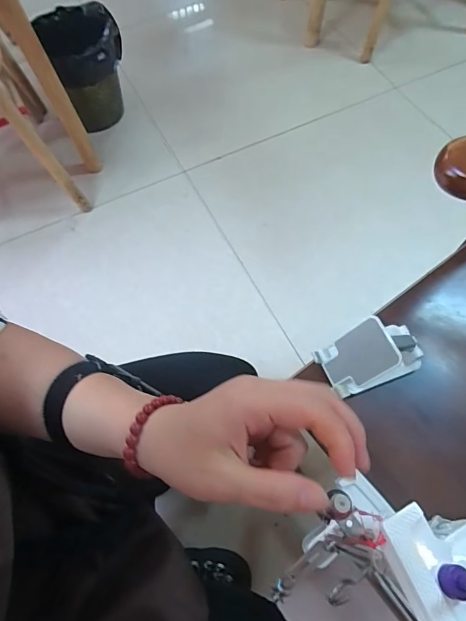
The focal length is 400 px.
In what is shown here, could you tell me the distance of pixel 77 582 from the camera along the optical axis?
410 mm

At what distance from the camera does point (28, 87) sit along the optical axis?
127.0cm

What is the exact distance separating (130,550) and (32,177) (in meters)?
1.207

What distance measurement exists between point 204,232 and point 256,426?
94.6 centimetres

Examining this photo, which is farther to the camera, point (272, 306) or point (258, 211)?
point (258, 211)

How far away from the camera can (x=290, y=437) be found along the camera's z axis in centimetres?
25.8

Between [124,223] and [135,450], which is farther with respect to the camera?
[124,223]

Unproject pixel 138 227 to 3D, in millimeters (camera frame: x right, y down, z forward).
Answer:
(-277, -239, 1147)

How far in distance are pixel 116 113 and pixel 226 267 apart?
0.692 m

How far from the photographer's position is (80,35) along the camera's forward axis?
3.800 ft

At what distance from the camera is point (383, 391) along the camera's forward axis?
504 millimetres

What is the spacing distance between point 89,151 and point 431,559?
127.5 centimetres

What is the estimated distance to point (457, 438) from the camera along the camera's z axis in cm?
48.5

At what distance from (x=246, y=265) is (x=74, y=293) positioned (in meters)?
0.459

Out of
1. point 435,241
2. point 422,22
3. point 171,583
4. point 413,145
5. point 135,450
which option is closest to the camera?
point 135,450

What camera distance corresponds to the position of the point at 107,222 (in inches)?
45.40

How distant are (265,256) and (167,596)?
821 millimetres

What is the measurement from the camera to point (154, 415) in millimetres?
263

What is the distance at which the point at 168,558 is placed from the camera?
42.8cm

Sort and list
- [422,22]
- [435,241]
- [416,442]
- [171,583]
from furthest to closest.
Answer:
[422,22], [435,241], [416,442], [171,583]

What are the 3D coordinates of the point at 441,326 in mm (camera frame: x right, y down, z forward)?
(279, 23, 547)

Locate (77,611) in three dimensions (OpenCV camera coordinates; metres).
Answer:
(-0.162, 0.314, 0.396)
